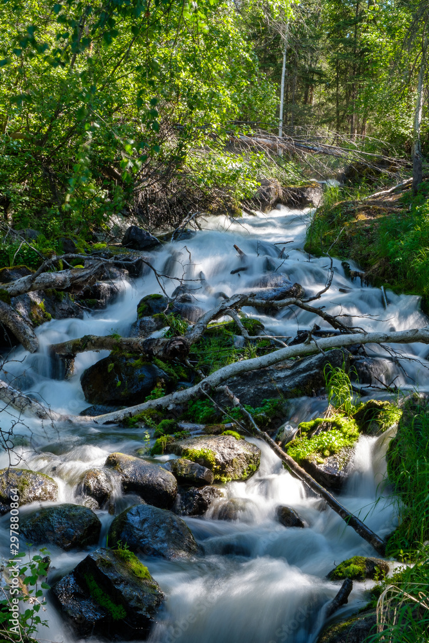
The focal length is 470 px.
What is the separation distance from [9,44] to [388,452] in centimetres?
940

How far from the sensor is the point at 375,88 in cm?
1683

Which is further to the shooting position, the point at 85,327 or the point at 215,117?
the point at 215,117

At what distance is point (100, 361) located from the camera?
7.13 meters

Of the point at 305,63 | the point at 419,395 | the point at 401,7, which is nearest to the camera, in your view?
the point at 419,395

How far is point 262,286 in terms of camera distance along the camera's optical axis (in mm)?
10242

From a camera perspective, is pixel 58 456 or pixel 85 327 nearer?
pixel 58 456

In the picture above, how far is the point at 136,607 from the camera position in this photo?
3.03 m

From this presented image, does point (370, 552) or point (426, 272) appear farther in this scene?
point (426, 272)

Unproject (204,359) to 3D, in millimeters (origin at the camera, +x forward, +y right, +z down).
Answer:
(7039, -153, 558)

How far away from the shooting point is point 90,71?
326cm

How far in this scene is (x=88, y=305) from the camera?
9672 millimetres

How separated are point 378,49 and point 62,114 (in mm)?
13182

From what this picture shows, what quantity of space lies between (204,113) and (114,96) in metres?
1.94

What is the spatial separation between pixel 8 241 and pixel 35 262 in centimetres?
65

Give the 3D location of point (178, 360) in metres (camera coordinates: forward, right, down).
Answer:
(7.05, -0.54, 0.58)

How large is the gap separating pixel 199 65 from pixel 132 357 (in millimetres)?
6458

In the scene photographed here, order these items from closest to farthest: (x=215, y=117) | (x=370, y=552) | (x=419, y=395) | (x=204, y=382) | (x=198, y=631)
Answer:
1. (x=198, y=631)
2. (x=370, y=552)
3. (x=419, y=395)
4. (x=204, y=382)
5. (x=215, y=117)

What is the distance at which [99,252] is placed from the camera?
10.4 m

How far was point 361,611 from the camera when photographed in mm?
2916

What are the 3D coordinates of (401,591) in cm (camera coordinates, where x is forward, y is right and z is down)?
(219, 86, 125)

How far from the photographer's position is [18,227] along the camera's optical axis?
10.4m

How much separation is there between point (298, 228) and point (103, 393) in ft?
33.4
